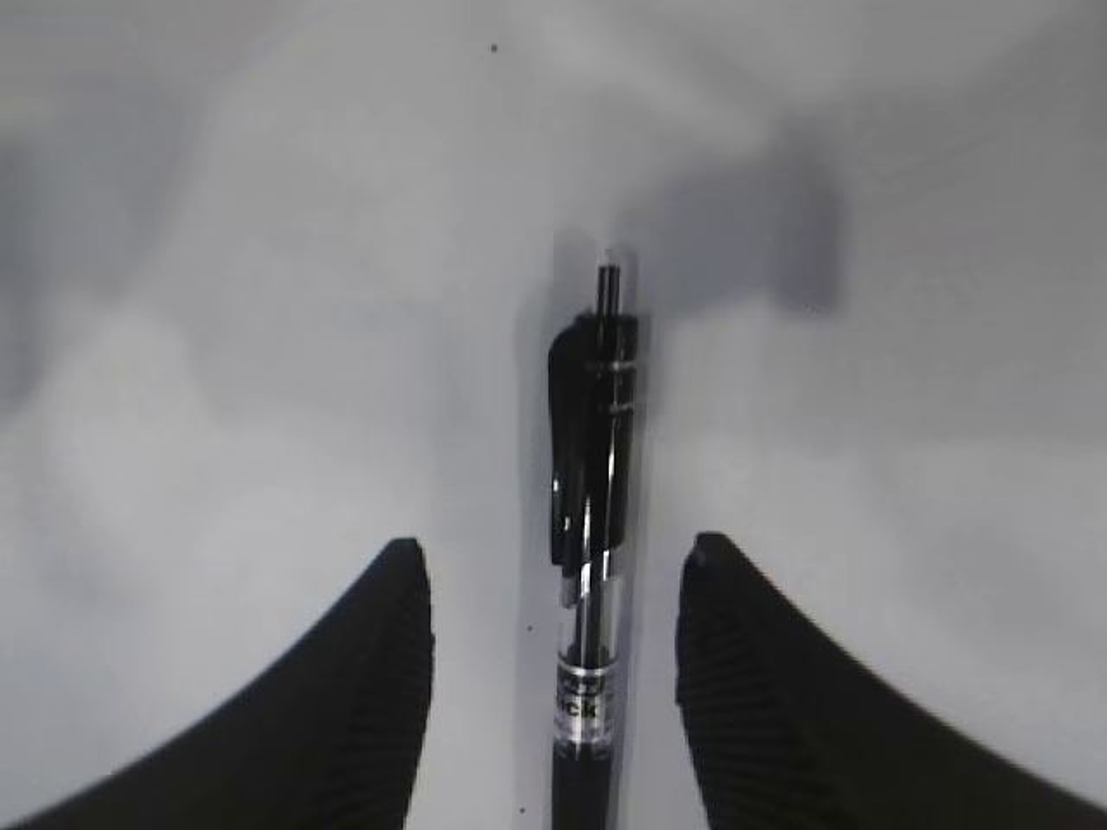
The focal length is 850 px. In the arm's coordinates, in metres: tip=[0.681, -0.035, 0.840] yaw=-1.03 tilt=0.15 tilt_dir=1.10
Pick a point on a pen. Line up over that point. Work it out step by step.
Pen: pixel (594, 353)
Spot straight below the gripper: (559, 465)
Offset right in the picture ≈ 0.007 m
Offset up in the picture ≈ 0.021 m
Picture right, in the arm's axes = (cos(yaw), sin(yaw)) = (cos(-1.03), sin(-1.03)) = (0.515, -0.857)
Picture up, in the arm's axes = (-sin(yaw), cos(yaw)) = (0.857, 0.515)
Move = offset right × picture right + offset up × picture up = 0.007 × (0.515, -0.857) + 0.021 × (0.857, 0.515) = (0.022, 0.005) m
Goal = tip + move = (0.681, -0.035) + (0.022, 0.005) = (0.703, -0.030) m
Distance to move = √(0.022² + 0.005²) = 0.023 m
Lined up before moving (within 0.02 m)? 0.023 ≥ 0.02, so no
